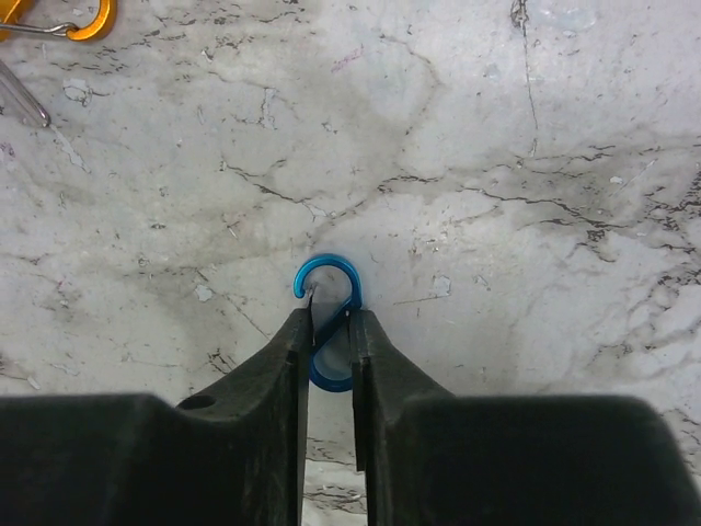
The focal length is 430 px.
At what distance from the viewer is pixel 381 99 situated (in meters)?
0.128

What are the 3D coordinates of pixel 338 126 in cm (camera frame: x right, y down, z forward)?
(-0.4, -4.2, 13.1)

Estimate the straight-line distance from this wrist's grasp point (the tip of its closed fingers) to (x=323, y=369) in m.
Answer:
0.024

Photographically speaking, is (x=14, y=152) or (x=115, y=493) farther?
(x=14, y=152)

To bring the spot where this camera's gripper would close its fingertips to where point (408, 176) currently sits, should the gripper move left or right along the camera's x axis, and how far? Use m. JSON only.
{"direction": "right", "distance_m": 0.024}

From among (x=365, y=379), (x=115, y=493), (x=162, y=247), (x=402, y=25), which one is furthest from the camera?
(x=162, y=247)

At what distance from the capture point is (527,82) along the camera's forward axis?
125 mm

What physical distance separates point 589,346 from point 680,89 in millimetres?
86

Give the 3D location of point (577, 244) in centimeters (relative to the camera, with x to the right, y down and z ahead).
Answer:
(7.4, -0.7, 14.1)

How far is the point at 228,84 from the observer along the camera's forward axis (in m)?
0.128

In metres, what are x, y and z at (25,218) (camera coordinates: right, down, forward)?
(-0.111, -0.016, 0.144)

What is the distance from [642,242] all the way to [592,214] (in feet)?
0.067

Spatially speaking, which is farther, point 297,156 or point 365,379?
point 297,156

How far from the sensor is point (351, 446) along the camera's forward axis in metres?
0.172

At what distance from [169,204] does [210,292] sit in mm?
33

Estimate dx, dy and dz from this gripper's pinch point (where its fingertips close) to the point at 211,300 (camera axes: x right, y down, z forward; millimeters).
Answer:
(-43, -6, 3)

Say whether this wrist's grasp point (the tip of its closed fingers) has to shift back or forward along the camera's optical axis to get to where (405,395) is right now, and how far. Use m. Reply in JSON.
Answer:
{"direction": "back", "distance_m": 0.073}

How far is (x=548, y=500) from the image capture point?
0.030m

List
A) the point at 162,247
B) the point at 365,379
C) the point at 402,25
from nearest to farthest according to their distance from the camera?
the point at 365,379 → the point at 402,25 → the point at 162,247

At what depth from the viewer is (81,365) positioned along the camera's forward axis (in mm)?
164

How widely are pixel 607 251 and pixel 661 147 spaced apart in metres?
0.035

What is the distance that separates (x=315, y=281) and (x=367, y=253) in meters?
0.020

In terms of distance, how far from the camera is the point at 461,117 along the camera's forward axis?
0.129m

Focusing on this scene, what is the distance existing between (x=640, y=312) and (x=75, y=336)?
204 mm

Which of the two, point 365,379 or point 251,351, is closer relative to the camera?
point 365,379

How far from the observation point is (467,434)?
32mm

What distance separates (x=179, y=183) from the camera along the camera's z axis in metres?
0.138
